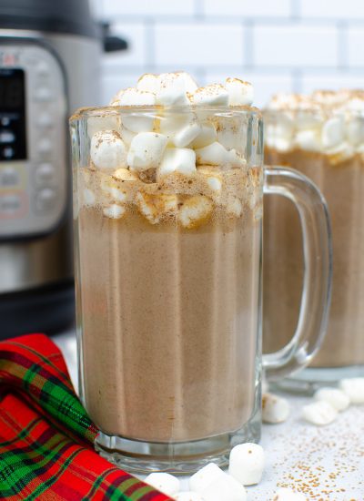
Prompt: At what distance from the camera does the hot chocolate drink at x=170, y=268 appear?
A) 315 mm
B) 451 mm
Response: B

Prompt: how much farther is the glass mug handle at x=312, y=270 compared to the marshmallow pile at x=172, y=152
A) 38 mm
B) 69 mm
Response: B

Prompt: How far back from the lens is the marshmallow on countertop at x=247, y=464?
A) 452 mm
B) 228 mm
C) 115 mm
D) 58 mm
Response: A

